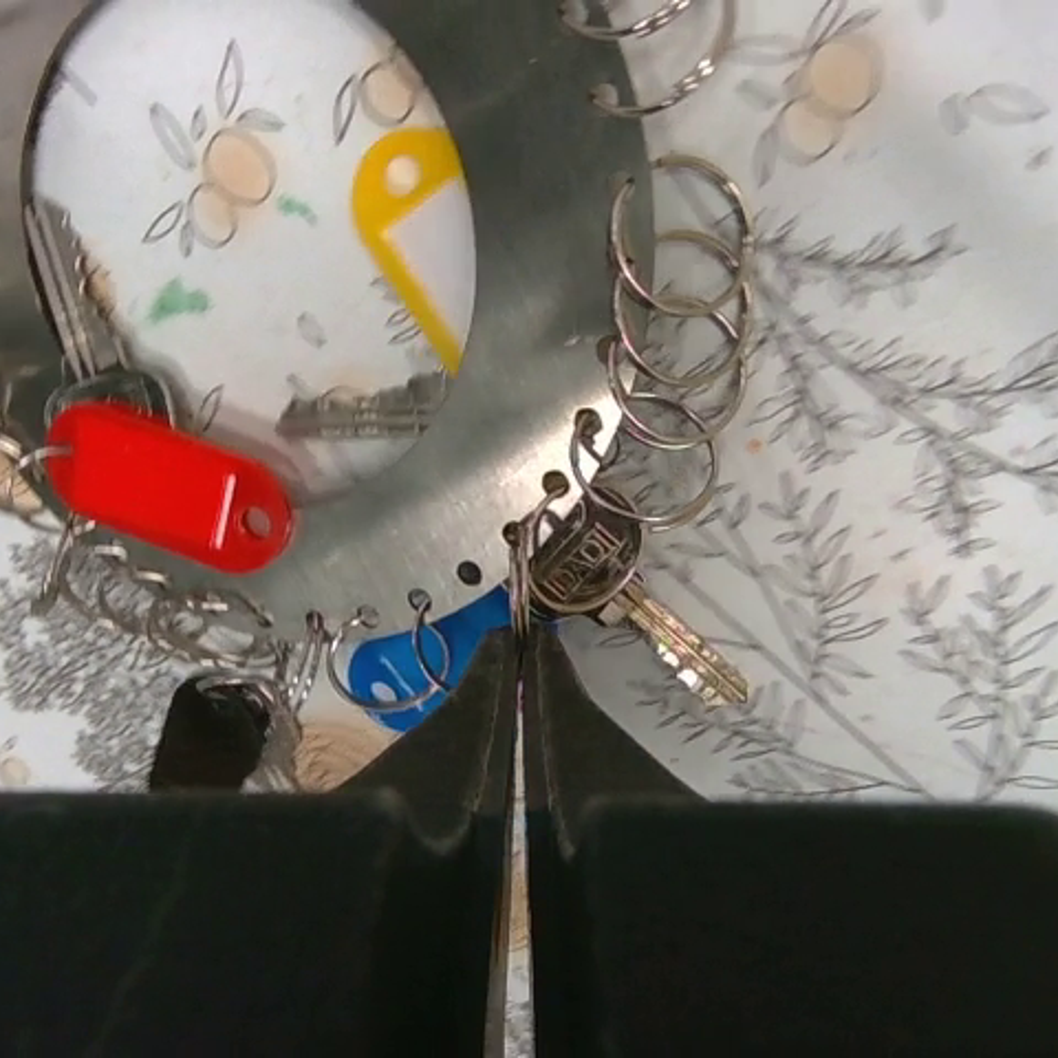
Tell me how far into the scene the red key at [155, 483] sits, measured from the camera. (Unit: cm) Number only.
15.6
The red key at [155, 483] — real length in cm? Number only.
5.1
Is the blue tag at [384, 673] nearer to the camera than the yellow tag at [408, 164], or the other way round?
yellow tag
